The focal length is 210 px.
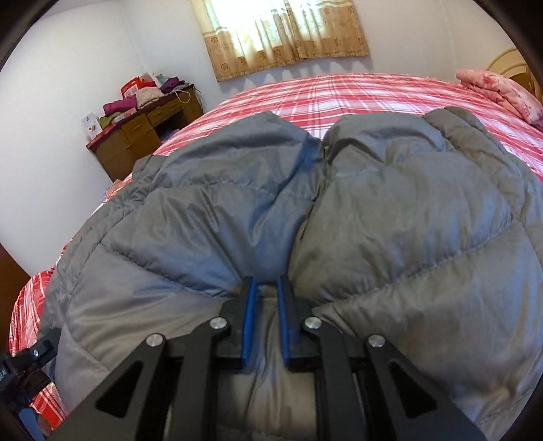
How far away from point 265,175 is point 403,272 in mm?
97

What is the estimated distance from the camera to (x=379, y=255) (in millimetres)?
86

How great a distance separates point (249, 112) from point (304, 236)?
1.539 feet

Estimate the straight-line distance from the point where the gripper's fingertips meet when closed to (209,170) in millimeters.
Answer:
91

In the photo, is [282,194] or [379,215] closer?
[379,215]

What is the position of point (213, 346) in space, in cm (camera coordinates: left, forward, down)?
(1.8, 6.6, 4.1)

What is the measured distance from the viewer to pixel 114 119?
3.603 ft

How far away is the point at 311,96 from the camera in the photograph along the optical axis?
0.45m

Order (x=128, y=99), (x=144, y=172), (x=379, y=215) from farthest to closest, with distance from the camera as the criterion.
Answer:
(x=128, y=99), (x=144, y=172), (x=379, y=215)

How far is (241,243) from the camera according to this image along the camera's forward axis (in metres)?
0.12

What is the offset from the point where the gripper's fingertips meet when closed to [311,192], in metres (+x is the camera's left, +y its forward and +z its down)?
(-0.029, 0.000, -0.062)

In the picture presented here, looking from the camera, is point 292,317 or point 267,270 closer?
point 292,317

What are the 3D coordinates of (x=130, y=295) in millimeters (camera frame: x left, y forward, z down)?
(87, 111, 41)

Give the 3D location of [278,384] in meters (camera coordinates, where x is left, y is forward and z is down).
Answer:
(-0.006, 0.070, 0.063)

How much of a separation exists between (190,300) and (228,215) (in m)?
0.05

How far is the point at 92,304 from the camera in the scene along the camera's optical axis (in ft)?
0.36

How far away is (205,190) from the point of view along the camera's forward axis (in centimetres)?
13.5

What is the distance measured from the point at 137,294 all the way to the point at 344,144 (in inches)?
6.89

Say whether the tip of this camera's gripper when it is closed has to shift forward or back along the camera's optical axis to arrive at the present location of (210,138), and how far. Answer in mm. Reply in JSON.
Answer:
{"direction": "forward", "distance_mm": 26}

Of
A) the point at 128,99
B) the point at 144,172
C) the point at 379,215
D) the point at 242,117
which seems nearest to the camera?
the point at 379,215

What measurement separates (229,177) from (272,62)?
77.47 inches

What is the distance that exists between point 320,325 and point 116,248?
15.8 centimetres

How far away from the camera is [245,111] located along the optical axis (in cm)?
48.7

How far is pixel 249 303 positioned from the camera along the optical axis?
93 mm

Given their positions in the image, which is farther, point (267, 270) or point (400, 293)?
point (267, 270)

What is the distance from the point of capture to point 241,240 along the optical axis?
117 millimetres

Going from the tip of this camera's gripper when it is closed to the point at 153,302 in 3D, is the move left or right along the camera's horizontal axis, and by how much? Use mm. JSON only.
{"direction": "left", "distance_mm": 68}
